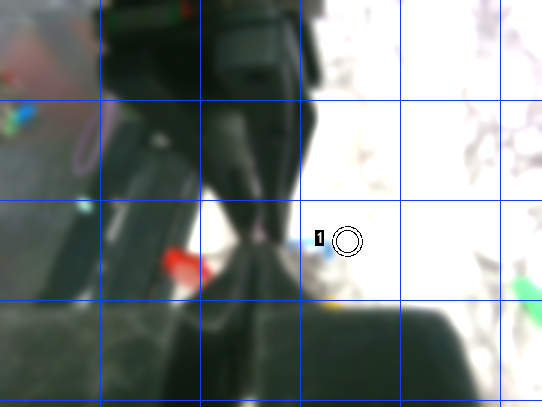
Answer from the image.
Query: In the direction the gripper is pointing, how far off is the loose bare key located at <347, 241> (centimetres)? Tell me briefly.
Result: Around 11.0 centimetres forward.
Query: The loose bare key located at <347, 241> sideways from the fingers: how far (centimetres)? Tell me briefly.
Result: Roughly 8.1 centimetres right.
